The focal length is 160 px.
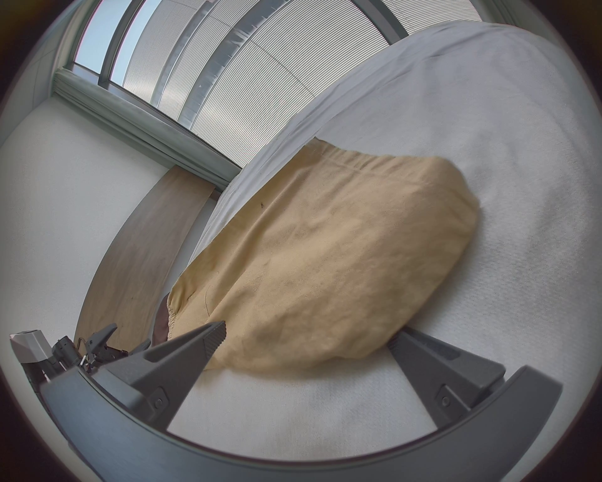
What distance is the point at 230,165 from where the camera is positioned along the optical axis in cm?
109.2

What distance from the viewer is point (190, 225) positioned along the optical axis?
3.144 ft

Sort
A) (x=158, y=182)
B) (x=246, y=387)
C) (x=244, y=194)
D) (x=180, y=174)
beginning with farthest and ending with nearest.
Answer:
1. (x=180, y=174)
2. (x=158, y=182)
3. (x=244, y=194)
4. (x=246, y=387)

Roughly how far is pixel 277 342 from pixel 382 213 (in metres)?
0.101

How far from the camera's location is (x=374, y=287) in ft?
0.227

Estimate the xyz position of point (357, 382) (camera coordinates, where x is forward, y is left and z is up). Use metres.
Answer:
(0.068, -0.031, -0.077)

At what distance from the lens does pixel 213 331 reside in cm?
7.6

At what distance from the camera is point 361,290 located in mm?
71

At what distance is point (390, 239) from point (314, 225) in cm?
7.6

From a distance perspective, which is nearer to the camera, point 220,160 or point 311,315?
point 311,315

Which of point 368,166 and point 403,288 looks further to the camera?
point 368,166

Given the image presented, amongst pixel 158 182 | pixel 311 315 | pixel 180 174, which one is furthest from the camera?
pixel 180 174

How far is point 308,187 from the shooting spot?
0.196 metres

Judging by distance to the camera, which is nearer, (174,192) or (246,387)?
(246,387)

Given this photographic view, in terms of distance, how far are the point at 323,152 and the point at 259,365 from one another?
251 mm

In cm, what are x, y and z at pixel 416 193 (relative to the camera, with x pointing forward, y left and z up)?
(7.0, -5.8, 2.4)

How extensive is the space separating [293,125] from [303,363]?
0.736 metres

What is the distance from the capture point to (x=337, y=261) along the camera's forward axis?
86 millimetres

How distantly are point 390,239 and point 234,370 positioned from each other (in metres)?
0.205

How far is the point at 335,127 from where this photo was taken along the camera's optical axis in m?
0.248

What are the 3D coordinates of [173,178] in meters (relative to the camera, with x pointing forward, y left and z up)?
(0.971, 0.944, 0.465)

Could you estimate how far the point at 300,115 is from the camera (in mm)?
594

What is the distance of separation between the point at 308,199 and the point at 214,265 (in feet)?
0.692
